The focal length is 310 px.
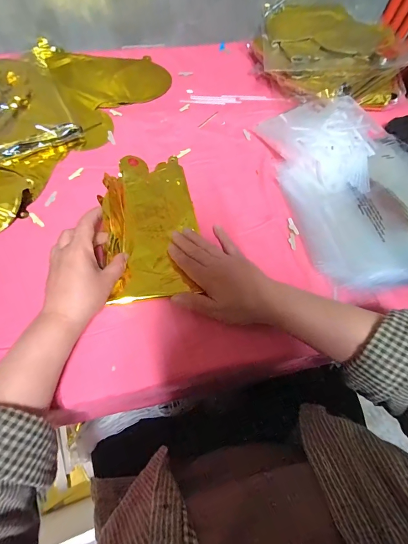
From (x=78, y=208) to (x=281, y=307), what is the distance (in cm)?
30.7

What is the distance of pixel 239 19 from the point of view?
57.6 centimetres

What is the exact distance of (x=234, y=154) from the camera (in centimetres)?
49.7

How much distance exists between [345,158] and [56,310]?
432 mm

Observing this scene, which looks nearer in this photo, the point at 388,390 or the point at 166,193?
the point at 388,390

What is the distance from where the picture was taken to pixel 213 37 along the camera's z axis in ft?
1.94

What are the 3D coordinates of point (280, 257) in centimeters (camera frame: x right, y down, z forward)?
(10.4, -2.0, 41.9)

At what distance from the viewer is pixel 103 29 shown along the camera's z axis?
1.796ft

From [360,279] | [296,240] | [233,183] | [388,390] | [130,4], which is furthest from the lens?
[130,4]

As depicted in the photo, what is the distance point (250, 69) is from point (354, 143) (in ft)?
0.85

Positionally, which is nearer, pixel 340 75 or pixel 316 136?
pixel 316 136

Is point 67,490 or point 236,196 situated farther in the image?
point 67,490

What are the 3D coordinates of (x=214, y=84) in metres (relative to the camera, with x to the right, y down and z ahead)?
(0.019, -0.339, 0.560)

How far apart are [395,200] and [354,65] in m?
0.24

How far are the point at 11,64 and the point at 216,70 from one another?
350 mm

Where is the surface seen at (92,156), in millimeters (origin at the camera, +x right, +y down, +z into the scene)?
(-170, -178, 473)

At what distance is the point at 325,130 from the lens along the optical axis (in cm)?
43.8

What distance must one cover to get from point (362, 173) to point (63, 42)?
555 millimetres

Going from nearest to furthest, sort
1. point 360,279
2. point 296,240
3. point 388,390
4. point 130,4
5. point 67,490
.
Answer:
1. point 388,390
2. point 360,279
3. point 296,240
4. point 130,4
5. point 67,490

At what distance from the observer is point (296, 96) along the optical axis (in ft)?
1.74

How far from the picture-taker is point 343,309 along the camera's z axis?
0.34 meters

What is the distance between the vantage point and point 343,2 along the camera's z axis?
23.00 inches

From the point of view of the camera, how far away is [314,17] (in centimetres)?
57.7
